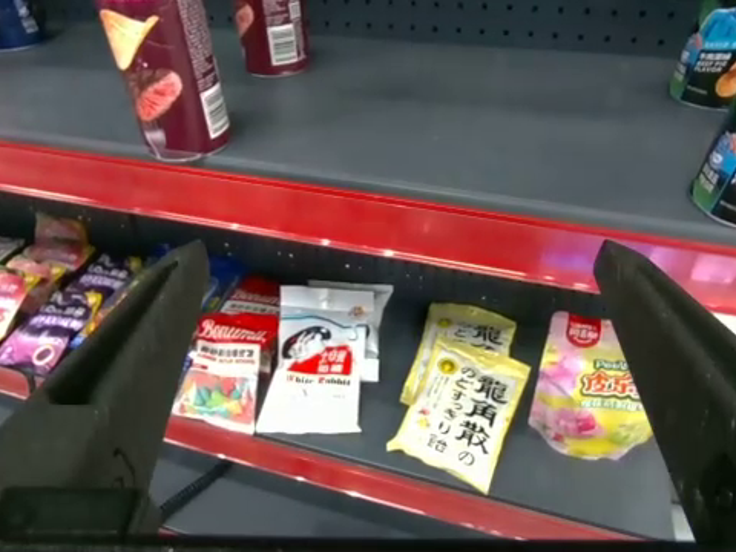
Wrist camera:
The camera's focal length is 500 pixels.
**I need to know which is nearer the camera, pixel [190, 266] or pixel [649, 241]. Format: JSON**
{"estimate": "pixel [190, 266]"}

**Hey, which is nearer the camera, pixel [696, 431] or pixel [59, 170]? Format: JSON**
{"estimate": "pixel [696, 431]"}

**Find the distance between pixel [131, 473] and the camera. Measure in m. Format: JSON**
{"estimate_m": 0.085}

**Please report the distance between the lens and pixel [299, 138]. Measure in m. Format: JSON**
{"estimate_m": 0.382}

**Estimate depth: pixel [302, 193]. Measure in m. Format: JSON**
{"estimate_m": 0.339}

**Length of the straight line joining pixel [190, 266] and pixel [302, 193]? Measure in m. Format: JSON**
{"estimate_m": 0.229}

